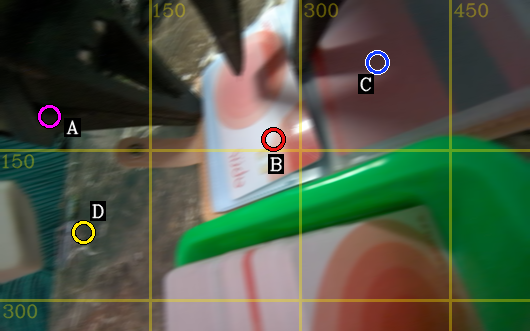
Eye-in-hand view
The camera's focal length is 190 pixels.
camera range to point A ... 0.08 metres.
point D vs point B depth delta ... 0.17 metres.
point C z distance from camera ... 0.08 metres.
